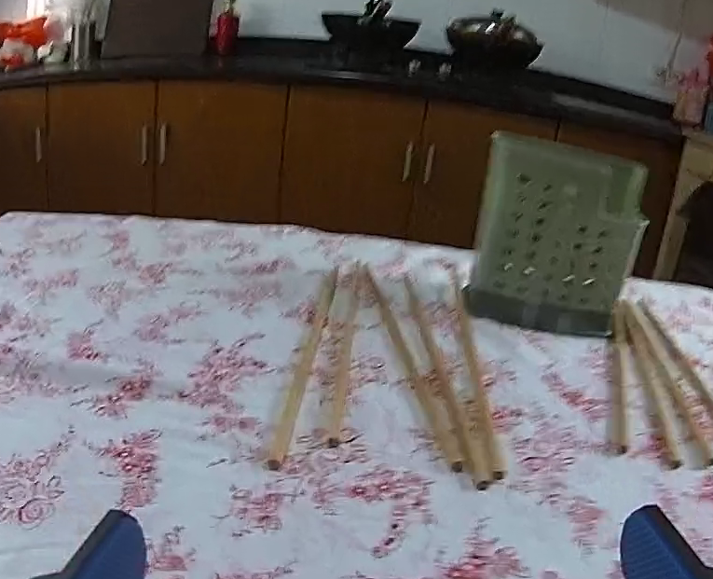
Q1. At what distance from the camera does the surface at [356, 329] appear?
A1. approximately 42.1 cm

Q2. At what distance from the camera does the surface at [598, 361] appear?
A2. approximately 41.4 cm

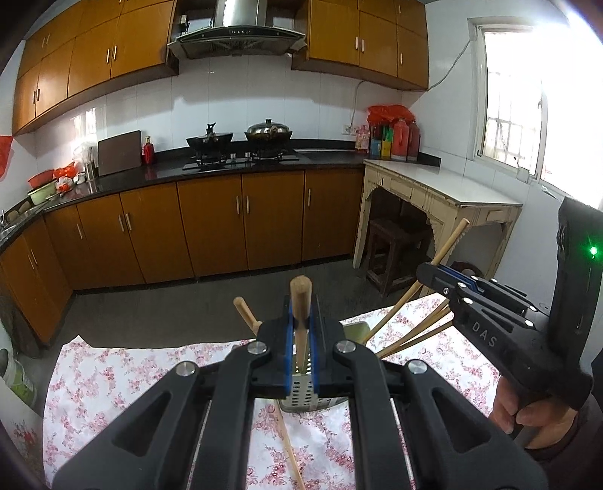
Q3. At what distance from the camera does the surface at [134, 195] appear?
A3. approximately 106.9 cm

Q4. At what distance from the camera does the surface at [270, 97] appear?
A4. approximately 153.8 cm

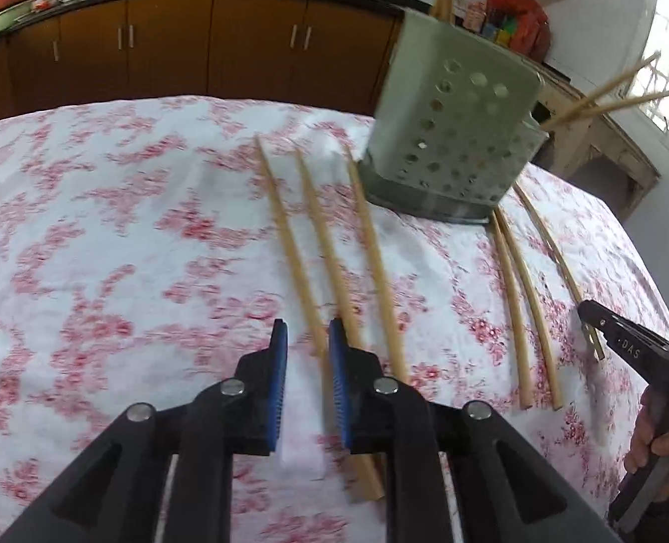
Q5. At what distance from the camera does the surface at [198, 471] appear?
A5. approximately 4.7 cm

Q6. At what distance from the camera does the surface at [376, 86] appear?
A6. approximately 123.8 cm

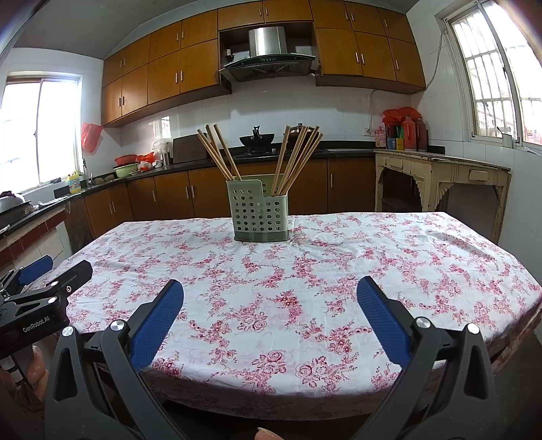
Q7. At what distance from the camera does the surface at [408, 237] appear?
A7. approximately 43.6 cm

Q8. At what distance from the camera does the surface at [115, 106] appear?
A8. approximately 165.6 cm

